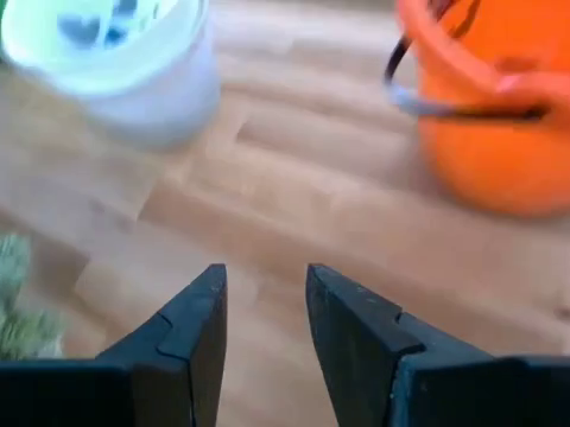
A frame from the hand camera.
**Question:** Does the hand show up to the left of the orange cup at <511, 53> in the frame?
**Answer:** Yes.

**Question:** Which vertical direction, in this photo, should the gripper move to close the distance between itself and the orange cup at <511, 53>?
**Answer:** Up.

